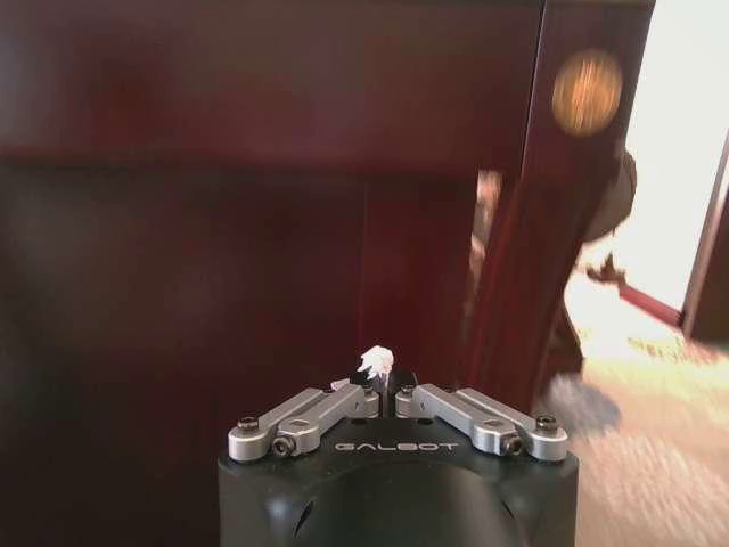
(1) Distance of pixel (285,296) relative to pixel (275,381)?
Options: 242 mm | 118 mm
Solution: 118 mm
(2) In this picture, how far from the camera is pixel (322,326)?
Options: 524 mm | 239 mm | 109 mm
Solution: 524 mm
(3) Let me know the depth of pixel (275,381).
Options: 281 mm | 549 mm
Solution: 549 mm
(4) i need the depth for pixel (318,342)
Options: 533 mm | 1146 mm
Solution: 533 mm
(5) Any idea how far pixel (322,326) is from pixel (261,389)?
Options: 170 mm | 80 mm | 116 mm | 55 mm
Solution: 116 mm
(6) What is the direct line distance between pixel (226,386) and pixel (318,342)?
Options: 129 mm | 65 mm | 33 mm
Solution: 129 mm
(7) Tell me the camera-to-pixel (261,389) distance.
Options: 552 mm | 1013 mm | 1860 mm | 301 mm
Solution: 552 mm
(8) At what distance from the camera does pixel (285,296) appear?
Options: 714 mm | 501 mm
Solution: 501 mm
